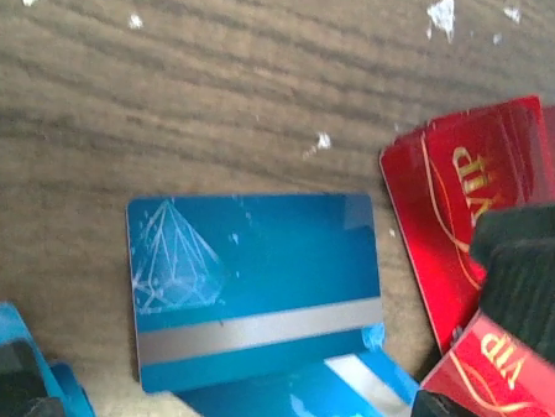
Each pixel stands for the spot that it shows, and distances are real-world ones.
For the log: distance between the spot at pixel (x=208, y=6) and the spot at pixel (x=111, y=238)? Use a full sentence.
The real-world distance between the spot at pixel (x=208, y=6) and the spot at pixel (x=111, y=238) is approximately 74 mm.
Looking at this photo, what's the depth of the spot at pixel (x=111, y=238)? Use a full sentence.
The camera is separated from the spot at pixel (x=111, y=238) by 127 mm.
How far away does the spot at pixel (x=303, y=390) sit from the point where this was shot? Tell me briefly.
The spot at pixel (x=303, y=390) sits 150 mm from the camera.
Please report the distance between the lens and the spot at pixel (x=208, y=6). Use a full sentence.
Along the camera's viewing axis, the spot at pixel (x=208, y=6) is 146 mm out.
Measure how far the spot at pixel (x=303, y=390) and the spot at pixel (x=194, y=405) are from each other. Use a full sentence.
The spot at pixel (x=303, y=390) and the spot at pixel (x=194, y=405) are 36 mm apart.
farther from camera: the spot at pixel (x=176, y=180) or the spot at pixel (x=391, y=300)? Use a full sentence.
Of the spot at pixel (x=176, y=180) and the spot at pixel (x=391, y=300), the one farther from the camera is the spot at pixel (x=391, y=300).
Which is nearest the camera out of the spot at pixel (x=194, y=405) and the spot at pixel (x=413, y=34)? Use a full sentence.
Comparing the spot at pixel (x=194, y=405) and the spot at pixel (x=413, y=34), the smaller distance from the camera belongs to the spot at pixel (x=194, y=405).
